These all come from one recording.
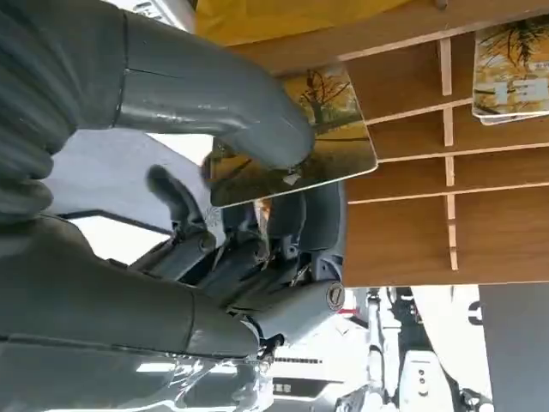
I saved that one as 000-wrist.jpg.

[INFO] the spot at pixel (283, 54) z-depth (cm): 15.2
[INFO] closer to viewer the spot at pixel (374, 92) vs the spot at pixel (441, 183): spot at pixel (374, 92)
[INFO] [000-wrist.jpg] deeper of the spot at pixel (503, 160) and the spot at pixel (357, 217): spot at pixel (357, 217)
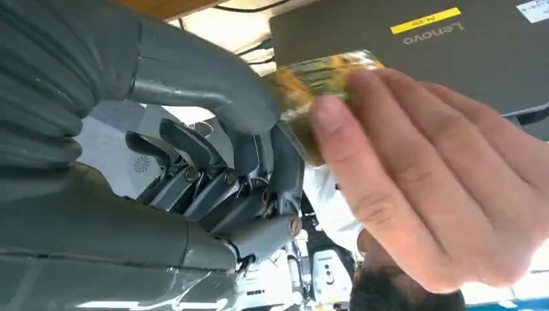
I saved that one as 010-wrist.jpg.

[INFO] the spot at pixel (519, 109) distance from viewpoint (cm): 27.9
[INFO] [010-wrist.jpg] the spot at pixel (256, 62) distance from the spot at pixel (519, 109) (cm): 39.2
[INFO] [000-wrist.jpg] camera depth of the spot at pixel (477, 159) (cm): 17.9
